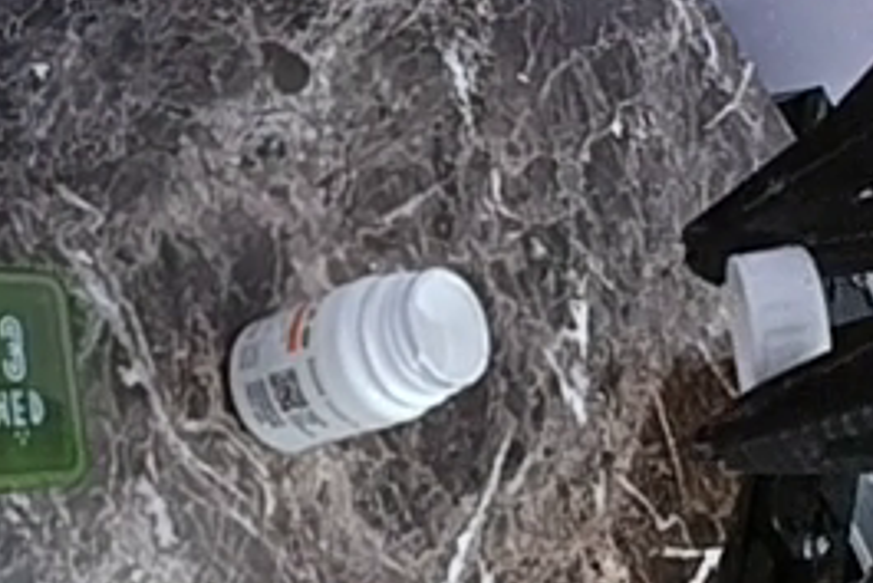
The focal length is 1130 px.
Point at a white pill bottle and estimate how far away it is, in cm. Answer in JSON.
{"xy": [377, 350], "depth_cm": 23.0}
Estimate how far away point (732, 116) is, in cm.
50.7
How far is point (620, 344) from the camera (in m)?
0.378
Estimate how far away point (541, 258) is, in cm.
36.1
